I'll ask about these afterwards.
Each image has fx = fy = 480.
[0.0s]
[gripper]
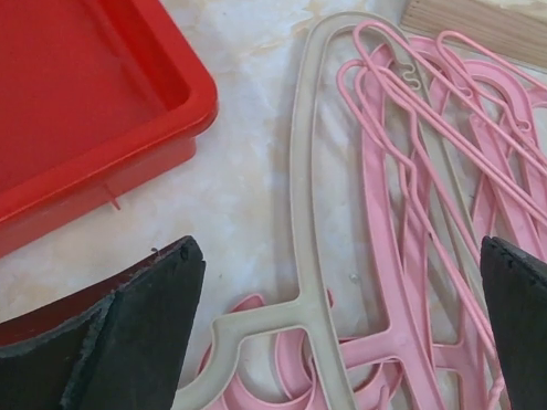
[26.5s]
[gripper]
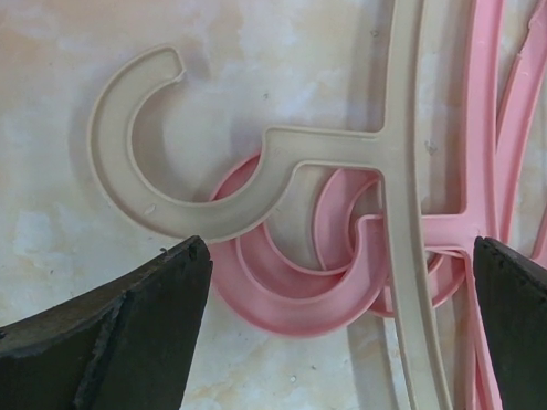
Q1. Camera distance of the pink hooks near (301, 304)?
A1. 196mm

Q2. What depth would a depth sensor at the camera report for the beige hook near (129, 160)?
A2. 196mm

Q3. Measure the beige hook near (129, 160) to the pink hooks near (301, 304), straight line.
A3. 89mm

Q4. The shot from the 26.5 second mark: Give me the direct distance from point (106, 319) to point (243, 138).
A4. 134mm

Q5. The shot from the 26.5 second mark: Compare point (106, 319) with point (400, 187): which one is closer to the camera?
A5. Point (106, 319)

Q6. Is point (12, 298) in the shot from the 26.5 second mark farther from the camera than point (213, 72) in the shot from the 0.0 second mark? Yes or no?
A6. No

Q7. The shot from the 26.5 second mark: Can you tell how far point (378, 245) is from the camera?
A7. 201mm

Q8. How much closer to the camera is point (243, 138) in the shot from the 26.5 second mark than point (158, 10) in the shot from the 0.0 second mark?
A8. 49mm

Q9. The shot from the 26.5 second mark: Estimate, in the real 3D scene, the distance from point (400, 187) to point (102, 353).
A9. 144mm

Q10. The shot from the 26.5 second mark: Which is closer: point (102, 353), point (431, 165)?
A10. Point (102, 353)

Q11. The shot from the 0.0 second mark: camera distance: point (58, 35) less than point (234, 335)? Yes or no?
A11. No

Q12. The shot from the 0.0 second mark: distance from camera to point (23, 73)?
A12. 335mm

